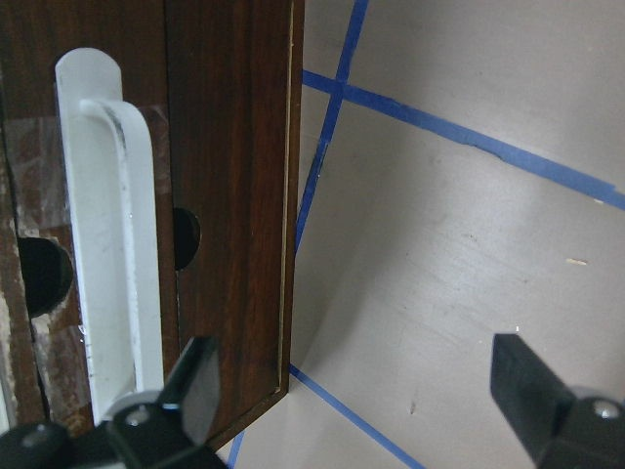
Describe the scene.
A dark brown wood-grain piece with round holes and a white handle-like part stands on the left, with clear tape stuck to it. To its right is a plain, pale grey surface marked with strips of blue tape. Dark gripper fingers show at the bottom left and bottom right.
Distance of point 354,50 from the lens, in centimeters? Answer in a sentence.
It's roughly 29.3 cm from the lens.
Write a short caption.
A robot gripper reaches toward a white handle on a dark wooden unit.
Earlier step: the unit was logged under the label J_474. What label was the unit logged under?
J_474
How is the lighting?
Dim and soft, with faint shadows
